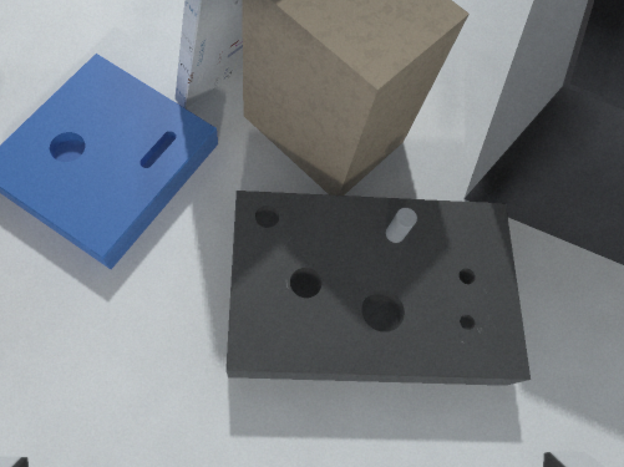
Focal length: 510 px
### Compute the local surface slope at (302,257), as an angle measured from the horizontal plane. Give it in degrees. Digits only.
0

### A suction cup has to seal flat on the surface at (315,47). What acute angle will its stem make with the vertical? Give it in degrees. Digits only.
89

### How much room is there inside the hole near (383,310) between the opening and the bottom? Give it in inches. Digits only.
0.2

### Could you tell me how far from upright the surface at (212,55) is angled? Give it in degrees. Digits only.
15

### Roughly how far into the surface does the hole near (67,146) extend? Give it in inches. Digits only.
0.2

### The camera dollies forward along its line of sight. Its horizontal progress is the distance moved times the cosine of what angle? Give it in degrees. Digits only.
66

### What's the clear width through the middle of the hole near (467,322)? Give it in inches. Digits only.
0.2

